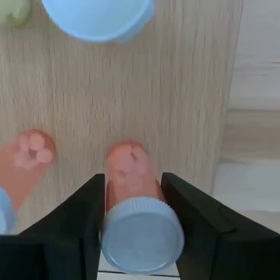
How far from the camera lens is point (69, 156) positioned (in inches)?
5.30

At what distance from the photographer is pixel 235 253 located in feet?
0.186

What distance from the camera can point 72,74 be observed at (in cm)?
11.9

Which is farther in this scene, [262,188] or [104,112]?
[262,188]

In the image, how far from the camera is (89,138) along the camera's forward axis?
0.130 m

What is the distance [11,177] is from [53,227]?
4.3 cm

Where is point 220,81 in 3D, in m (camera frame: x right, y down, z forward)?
(0.036, -0.027, 0.122)

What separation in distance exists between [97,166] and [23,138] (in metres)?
0.042

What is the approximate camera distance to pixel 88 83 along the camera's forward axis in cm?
12.0

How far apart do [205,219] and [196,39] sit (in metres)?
0.080

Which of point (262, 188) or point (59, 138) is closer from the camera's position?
point (59, 138)

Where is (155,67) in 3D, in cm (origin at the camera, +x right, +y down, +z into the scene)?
(0.7, -3.3, 11.8)

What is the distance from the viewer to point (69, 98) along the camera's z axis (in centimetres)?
12.3

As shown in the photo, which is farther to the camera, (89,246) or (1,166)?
(1,166)

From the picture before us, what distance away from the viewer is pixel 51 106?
0.408ft

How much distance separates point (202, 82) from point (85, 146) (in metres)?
0.067

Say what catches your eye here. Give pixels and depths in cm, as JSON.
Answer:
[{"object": "orange bottle", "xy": [141, 232], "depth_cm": 7.4}]

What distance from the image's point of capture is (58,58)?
0.116 metres
